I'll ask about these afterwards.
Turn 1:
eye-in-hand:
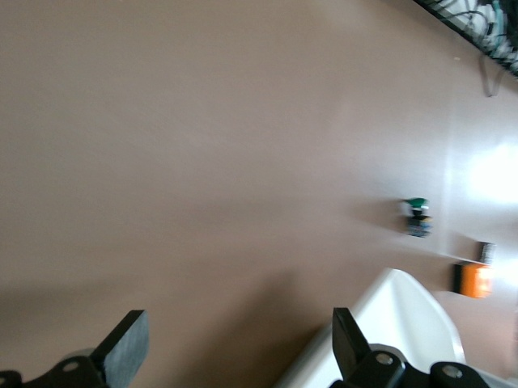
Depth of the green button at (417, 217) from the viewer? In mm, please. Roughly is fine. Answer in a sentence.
Along the camera's viewing axis, the green button at (417, 217) is 659 millimeters out.
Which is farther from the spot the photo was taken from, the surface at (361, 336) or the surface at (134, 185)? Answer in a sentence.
Between the surface at (134, 185) and the surface at (361, 336), the one that lies farther from the camera is the surface at (134, 185).
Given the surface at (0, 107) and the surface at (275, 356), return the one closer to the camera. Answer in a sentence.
The surface at (0, 107) and the surface at (275, 356) differ in depth, and the closer of them is the surface at (0, 107).
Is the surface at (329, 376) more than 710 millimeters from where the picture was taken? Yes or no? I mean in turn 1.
No.
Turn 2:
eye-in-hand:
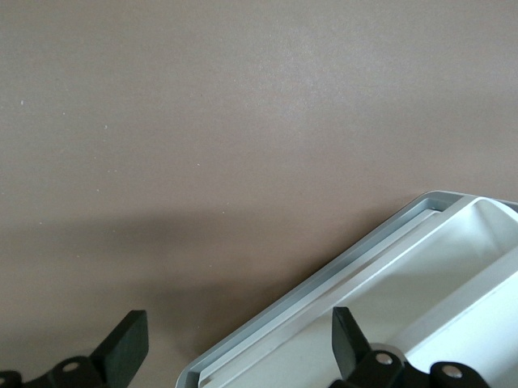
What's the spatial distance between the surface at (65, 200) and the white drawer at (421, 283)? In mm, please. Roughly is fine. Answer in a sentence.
The actual distance between the surface at (65, 200) and the white drawer at (421, 283) is close to 273 millimeters.
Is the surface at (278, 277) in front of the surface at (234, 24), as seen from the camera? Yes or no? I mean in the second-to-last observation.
No.
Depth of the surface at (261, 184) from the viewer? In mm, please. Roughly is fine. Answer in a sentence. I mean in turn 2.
Measured from the camera, the surface at (261, 184) is 269 millimeters away.
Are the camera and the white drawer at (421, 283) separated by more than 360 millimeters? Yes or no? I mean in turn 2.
No.
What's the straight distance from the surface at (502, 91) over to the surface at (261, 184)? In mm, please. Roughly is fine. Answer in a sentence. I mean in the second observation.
The estimated distance from the surface at (261, 184) to the surface at (502, 91) is 227 millimeters.
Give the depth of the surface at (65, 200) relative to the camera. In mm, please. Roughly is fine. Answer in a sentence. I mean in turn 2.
From the lens, the surface at (65, 200) is about 258 millimeters away.
